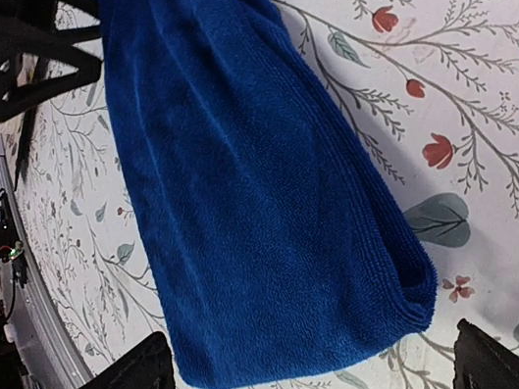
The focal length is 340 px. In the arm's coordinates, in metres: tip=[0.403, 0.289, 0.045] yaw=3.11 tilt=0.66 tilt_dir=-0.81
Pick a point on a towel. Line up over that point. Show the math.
Towel: pixel (250, 194)
Spot straight below the gripper: (354, 315)
Error right in the picture ≈ -0.050 m
Error up in the picture ≈ 0.047 m
Picture right, in the arm's axes = (cos(yaw), sin(yaw)) = (cos(3.11), sin(3.11)) = (-1.000, 0.032)
Picture up, in the arm's axes = (-sin(yaw), cos(yaw)) = (-0.032, -1.000)
Move = error right · picture right + error up · picture up = -0.050 · (-1.000, 0.032) + 0.047 · (-0.032, -1.000) = (0.048, -0.049) m
Goal = tip + move = (0.403, 0.289) + (0.048, -0.049) = (0.451, 0.240) m
Distance to move = √(0.048² + (-0.049)²) = 0.069 m
Lined up already (within 0.02 m)? 0.069 ≥ 0.02, so no
